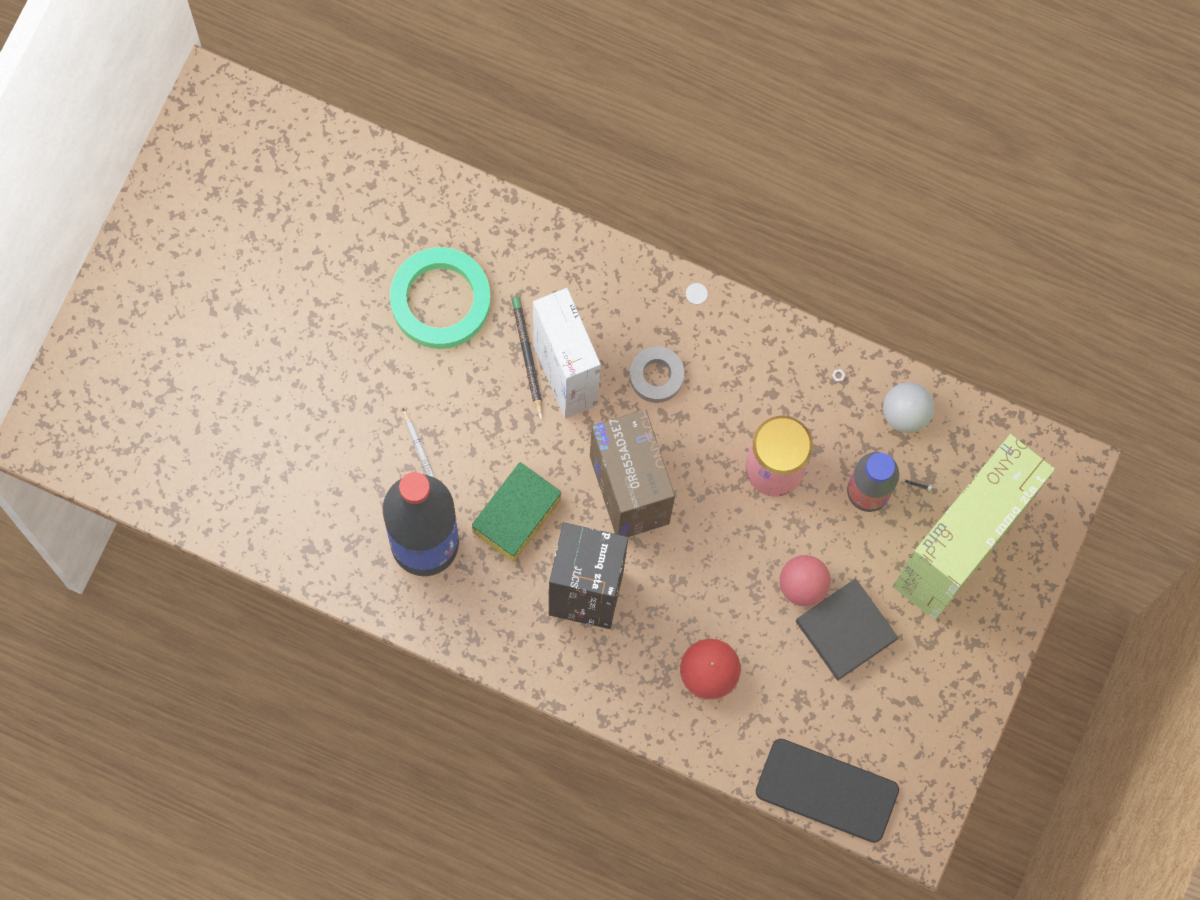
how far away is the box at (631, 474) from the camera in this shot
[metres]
3.38 m.
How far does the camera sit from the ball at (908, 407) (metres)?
3.50 m.
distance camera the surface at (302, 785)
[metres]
4.26 m.
